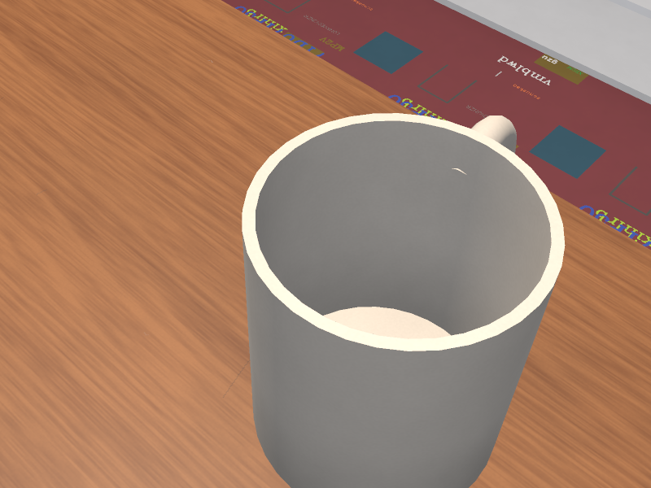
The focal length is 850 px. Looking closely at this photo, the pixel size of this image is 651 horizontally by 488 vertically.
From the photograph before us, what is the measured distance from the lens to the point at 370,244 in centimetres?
25.4

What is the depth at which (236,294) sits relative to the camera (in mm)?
284

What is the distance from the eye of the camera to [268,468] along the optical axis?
0.243 m

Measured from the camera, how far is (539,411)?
0.848 feet

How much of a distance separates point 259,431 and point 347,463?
4.0 cm

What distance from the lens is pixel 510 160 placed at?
210 millimetres

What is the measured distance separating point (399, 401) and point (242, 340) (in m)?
0.096

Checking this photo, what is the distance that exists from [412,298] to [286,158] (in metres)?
0.081

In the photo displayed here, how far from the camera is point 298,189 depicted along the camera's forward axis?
222mm

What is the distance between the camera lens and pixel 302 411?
204mm

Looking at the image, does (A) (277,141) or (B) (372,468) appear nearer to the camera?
(B) (372,468)

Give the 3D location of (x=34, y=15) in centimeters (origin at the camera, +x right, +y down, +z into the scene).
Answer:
(-13.1, -10.3, 38.5)

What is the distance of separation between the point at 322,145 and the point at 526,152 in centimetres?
111.8

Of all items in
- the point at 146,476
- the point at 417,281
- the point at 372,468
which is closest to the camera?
the point at 372,468

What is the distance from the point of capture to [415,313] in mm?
275

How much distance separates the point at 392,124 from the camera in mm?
219

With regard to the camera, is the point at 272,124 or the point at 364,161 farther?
the point at 272,124

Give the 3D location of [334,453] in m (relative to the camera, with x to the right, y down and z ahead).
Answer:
(0.002, 0.052, 0.210)

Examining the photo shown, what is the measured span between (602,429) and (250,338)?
113 millimetres

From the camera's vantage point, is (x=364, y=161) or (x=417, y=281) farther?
(x=417, y=281)

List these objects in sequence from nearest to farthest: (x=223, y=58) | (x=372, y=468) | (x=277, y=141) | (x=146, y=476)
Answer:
(x=372, y=468) → (x=146, y=476) → (x=277, y=141) → (x=223, y=58)

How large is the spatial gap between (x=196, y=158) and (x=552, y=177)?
1005 mm

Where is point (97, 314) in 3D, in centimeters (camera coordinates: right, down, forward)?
(-7.4, 2.3, 27.7)
